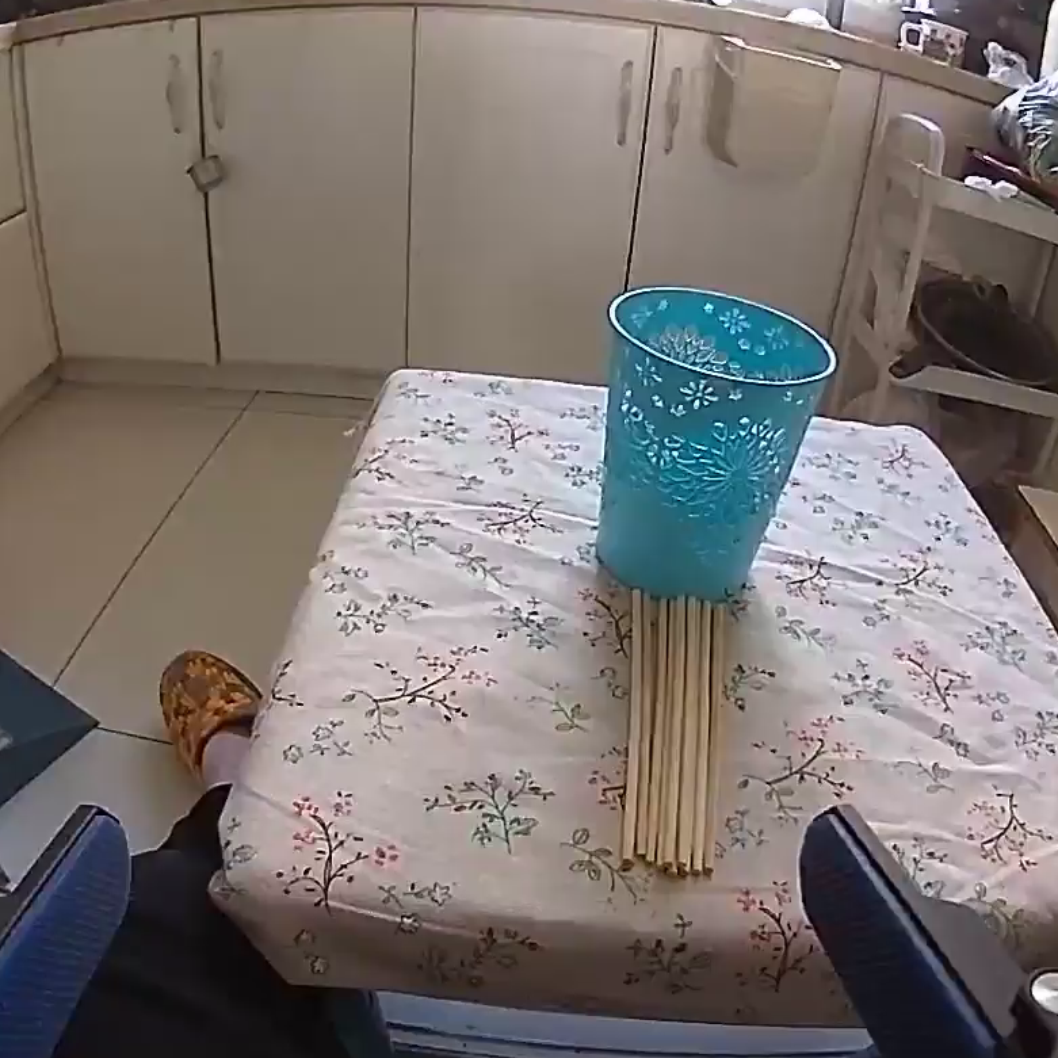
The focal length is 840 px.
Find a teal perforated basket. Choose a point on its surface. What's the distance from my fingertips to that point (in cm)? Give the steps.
Where the fingertips would meet: at (459, 797), depth: about 13.1 cm
Teal perforated basket: at (718, 381), depth: about 39.0 cm
Forward = object depth - fingertip depth = 39.0 - 13.1 = 25.9 cm
Right of the fingertips: about 12.7 cm
Down from the fingertips: about -13.3 cm
Total distance = sqrt(forward^2 + right^2 + down^2) = sqrt(25.9^2 + 12.7^2 + (-13.3)^2) = 31.8 cm
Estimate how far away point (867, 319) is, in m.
1.215
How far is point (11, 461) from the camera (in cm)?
137.8
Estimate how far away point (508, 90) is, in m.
1.141
